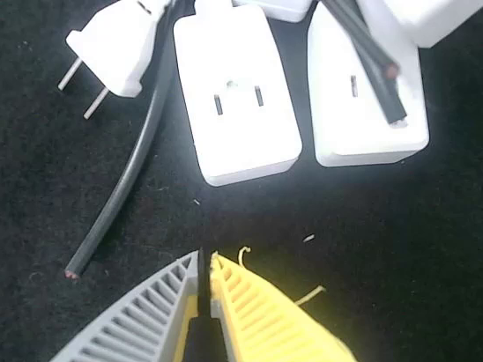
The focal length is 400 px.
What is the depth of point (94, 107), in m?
0.13
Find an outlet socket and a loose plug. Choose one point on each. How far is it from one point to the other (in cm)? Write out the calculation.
Outlet socket: at (234, 102), depth ≈ 11.9 cm
Loose plug: at (115, 48), depth ≈ 12.1 cm
Gap in the image plane ≈ 4.0 cm
Depth gap = 12.1 - 11.9 = 0.2 cm
Total distance = sqrt(gap in the image plane^2 + depth gap^2) = sqrt(4.0^2 + 0.2^2) = 4.0 cm
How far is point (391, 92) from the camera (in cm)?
11.6
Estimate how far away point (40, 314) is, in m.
0.13
